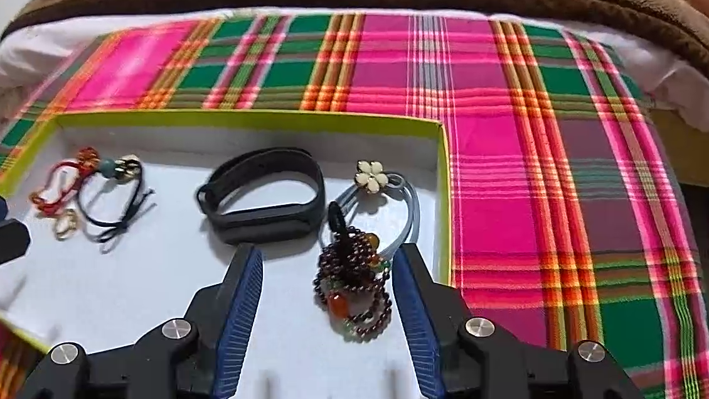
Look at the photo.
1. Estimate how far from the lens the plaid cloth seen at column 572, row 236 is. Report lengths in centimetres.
about 16.4 cm
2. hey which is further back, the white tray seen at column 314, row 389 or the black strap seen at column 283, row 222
the black strap
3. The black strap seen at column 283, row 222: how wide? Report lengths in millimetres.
about 66 mm
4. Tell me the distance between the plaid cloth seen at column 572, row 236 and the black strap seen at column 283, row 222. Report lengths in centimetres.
about 14.6 cm
